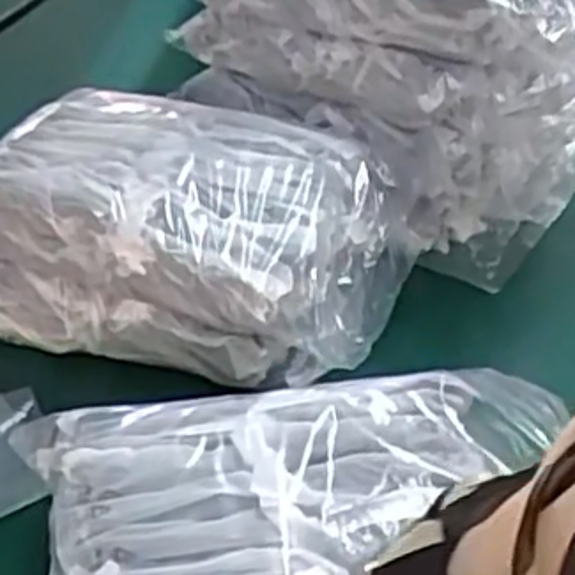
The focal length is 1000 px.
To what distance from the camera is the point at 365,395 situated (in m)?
0.621

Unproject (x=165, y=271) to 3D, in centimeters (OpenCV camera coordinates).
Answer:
(-8.0, -1.1, 65.9)

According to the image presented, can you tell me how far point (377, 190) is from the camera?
744 mm

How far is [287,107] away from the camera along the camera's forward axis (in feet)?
2.774

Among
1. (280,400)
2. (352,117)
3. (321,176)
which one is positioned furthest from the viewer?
(352,117)

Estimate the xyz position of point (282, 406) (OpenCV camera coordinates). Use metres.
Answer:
(-0.003, 0.072, 0.615)

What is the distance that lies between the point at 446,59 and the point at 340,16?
0.316ft

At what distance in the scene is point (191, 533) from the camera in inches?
21.63

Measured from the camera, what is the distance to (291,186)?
0.705 metres

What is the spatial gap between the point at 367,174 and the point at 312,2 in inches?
5.60

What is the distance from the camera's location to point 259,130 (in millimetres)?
761

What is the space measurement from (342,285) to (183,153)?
0.500ft

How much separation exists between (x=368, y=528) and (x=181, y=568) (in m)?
0.103

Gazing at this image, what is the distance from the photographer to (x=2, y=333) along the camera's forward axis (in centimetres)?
74.9

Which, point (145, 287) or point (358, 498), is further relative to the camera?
point (145, 287)

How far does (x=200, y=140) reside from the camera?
2.484 feet

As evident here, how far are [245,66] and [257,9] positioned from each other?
6.1 cm

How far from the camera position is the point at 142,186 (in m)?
0.690

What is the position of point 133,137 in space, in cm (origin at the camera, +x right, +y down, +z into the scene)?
(-11.4, -11.2, 74.4)

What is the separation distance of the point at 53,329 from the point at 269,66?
0.281m

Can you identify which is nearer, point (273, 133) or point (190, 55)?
point (273, 133)

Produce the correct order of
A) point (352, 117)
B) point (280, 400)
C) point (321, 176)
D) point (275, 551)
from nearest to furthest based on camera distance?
point (275, 551) → point (280, 400) → point (321, 176) → point (352, 117)

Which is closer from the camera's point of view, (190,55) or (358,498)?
(358,498)
